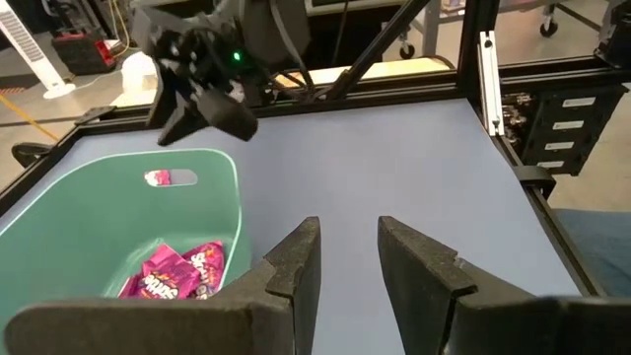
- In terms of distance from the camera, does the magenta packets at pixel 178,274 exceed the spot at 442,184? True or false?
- False
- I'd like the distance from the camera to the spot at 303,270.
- Approximately 7.0 centimetres
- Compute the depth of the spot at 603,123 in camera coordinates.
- Approximately 53.5 centimetres
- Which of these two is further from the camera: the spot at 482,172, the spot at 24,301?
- The spot at 482,172
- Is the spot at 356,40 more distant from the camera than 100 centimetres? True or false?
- False
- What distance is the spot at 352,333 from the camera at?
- Approximately 28.2 centimetres
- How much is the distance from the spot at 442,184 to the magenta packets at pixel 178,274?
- Approximately 32.0 centimetres
